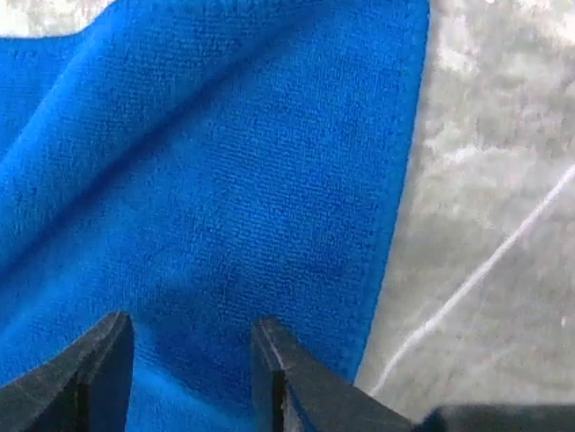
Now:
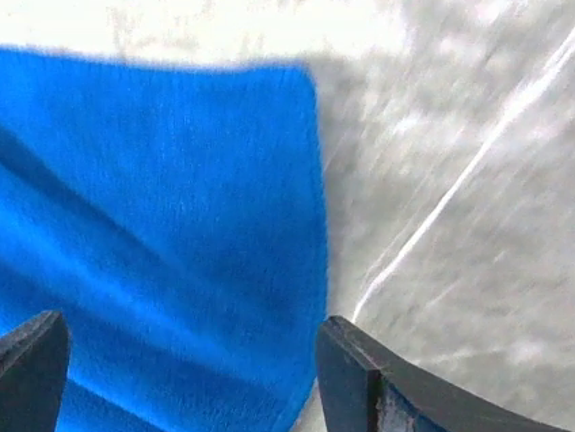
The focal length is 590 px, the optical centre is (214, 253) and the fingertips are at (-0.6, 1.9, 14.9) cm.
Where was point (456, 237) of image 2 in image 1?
[514, 292]
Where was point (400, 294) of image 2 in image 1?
[441, 353]
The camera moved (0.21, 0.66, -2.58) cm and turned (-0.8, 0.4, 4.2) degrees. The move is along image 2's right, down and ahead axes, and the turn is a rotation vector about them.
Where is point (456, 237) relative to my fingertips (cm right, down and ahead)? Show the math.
In image 1: (514, 292)
Lens distortion: small
Without the rotation = (514, 292) rotated by (0.8, -0.4, -4.2) degrees = (510, 262)
Disparity in x = 510 - 456 = 54 px
Pixels from centre = 510 - 214 = 296 px
Depth = (focal length * move right - pixels from centre * move ahead) / disparity = (590 * 0.21 - 296 * (-2.58)) / 54 = (123.9 - (-763.68)) / 54 = 887.58 / 54 = 16.4 cm
Right of the camera = (x - centre x) * depth / focal length = (456 - 214) * 16.4 / 590 = 6.7 cm
Down from the camera = (y - centre y) * depth / focal length = (237 - 253) * 16.4 / 590 = -0.4 cm
From the fingertips = (right, down, depth) - fingertips = (6.7, -0.4, 16.4) - (-0.6, 1.9, 14.9) = (7.3, -2.3, 1.5) cm
Would closing now pinch that exact spot? no
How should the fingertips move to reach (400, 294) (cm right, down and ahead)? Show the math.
In image 1: (441, 353)
Lens distortion: small
Without the rotation = (441, 353) rotated by (0.8, -0.4, -4.2) degrees = (442, 328)
Disparity in x = 442 - 400 = 42 px
Pixels from centre = 442 - 214 = 228 px
Depth = (focal length * move right - pixels from centre * move ahead) / disparity = (590 * 0.21 - 228 * (-2.58)) / 42 = (123.9 - (-588.24)) / 42 = 712.14 / 42 = 17.0 cm
Right of the camera = (x - centre x) * depth / focal length = (400 - 214) * 17.0 / 590 = 5.4 cm
Down from the camera = (y - centre y) * depth / focal length = (294 - 253) * 17.0 / 590 = 1.2 cm
From the fingertips = (right, down, depth) - fingertips = (5.4, 1.2, 17.0) - (-0.6, 1.9, 14.9) = (6.0, -0.7, 2.1) cm
Would closing now pinch that exact spot? no
